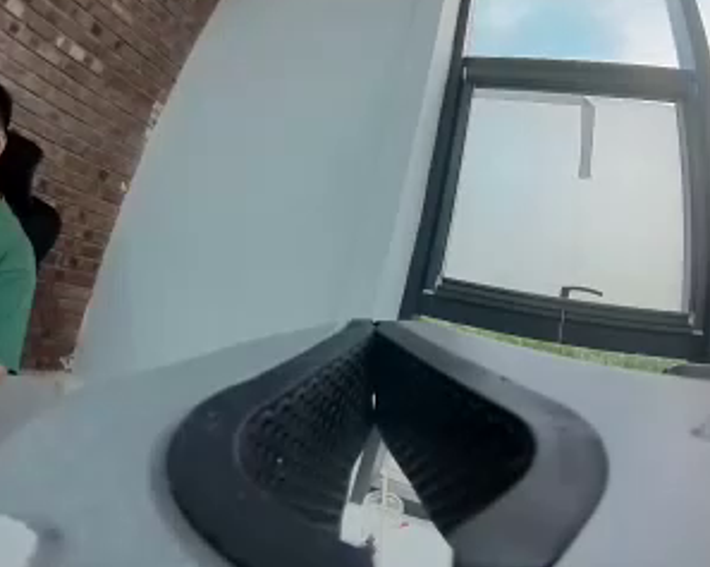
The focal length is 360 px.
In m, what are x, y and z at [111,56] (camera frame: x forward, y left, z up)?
(0.999, 0.930, 0.755)

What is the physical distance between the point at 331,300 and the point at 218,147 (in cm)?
66.8

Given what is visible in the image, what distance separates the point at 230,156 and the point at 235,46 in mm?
522

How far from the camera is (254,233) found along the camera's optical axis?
103.8 centimetres

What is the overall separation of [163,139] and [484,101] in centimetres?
126.0

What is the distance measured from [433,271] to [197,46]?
1374 mm

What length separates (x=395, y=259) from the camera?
0.933m

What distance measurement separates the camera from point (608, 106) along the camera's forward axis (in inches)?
38.58

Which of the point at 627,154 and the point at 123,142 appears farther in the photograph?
the point at 123,142

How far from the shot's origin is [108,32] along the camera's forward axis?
0.944 metres

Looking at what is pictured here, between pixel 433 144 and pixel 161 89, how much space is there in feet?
3.751

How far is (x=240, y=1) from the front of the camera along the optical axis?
1.223m

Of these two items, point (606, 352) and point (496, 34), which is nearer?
point (606, 352)

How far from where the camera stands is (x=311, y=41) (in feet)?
3.415

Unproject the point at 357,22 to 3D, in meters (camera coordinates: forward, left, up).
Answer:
(0.979, -0.003, 0.852)

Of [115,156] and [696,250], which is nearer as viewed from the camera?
[696,250]

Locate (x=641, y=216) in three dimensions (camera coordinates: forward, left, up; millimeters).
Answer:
(946, -890, 142)

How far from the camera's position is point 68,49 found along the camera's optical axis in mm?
855

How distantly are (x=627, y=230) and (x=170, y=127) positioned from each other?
5.485ft

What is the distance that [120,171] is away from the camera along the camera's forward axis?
1.237 meters

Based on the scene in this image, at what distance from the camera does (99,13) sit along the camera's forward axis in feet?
2.876
